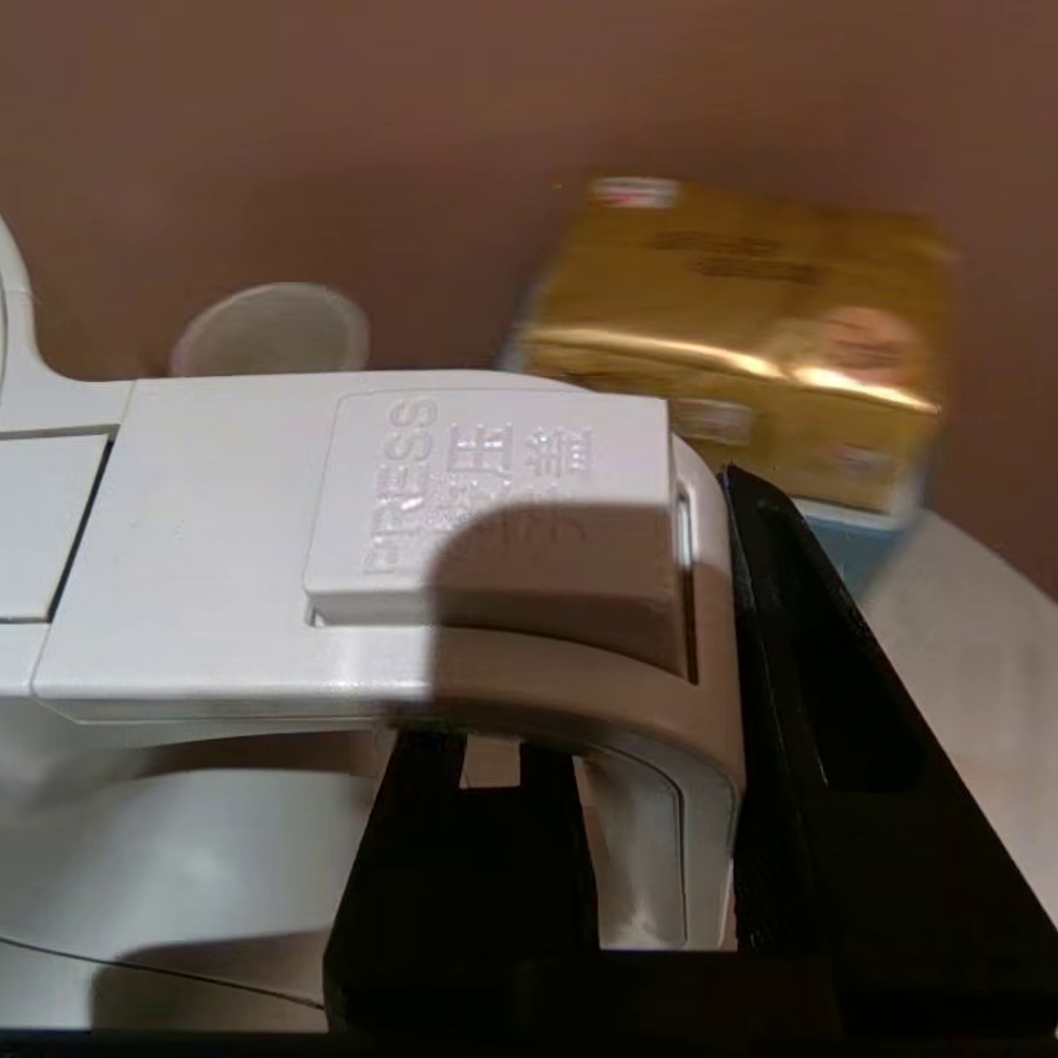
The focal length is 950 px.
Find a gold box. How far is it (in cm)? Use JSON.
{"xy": [747, 306], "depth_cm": 29.9}
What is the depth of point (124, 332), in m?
0.463
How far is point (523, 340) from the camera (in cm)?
30.4
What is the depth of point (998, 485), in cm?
56.7
